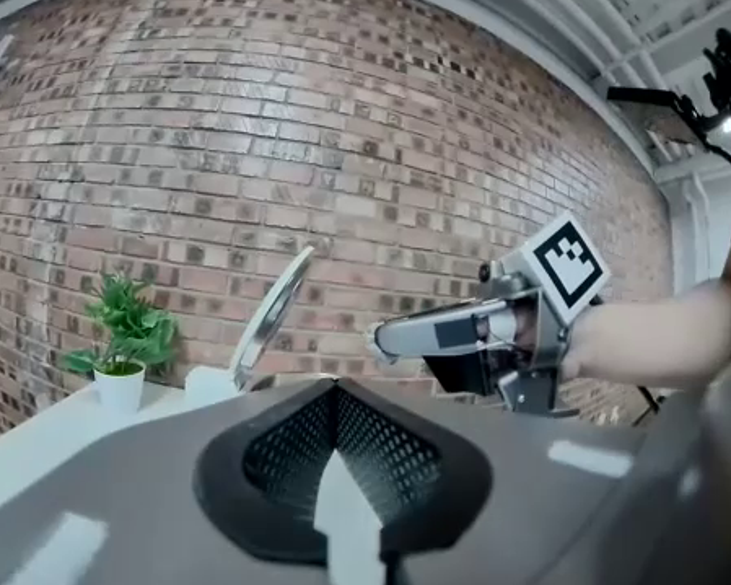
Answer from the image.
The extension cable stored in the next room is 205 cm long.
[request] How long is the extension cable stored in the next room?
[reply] 205 cm
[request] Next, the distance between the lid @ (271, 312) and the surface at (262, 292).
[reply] 43.4 cm
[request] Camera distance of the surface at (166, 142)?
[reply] 44.0 cm
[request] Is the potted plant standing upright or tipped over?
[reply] The potted plant is standing upright.
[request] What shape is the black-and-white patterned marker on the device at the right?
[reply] The marker is square.
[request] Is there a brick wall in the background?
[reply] Yes, there is.
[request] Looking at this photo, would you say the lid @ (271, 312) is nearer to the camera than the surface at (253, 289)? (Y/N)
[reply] Y
